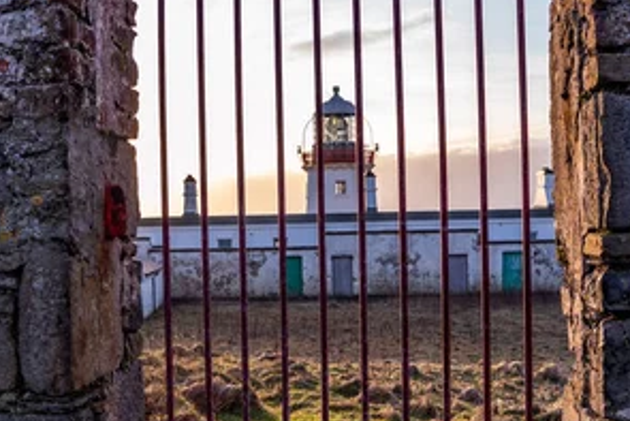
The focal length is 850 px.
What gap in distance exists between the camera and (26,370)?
8.64 feet

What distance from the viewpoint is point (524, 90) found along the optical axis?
292 centimetres

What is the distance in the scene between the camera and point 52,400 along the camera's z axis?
2.66 meters

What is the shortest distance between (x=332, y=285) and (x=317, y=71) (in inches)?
679

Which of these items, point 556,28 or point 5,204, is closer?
point 5,204

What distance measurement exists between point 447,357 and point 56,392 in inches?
52.1

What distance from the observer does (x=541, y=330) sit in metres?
13.4

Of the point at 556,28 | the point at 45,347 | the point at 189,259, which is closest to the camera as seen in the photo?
the point at 45,347

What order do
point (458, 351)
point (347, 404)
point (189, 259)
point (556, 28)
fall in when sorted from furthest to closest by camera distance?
1. point (189, 259)
2. point (458, 351)
3. point (347, 404)
4. point (556, 28)

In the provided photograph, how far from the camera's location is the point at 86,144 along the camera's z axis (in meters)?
2.80

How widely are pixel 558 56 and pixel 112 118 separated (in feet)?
5.34

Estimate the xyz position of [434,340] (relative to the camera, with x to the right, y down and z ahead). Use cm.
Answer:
(170, 189, 1260)

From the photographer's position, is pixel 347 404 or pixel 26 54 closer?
pixel 26 54

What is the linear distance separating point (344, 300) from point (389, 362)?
8.75m

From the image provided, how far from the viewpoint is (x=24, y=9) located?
2659mm

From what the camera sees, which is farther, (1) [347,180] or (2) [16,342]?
(1) [347,180]

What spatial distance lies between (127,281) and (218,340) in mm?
9526

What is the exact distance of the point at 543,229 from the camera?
21.3 m

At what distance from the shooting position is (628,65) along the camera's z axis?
257 centimetres

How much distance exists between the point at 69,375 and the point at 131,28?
1493mm

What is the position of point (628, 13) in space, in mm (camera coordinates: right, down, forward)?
(900, -569, 2579)

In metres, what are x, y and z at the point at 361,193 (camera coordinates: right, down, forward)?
(0.17, -0.06, 3.20)

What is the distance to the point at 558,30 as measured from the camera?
3140mm
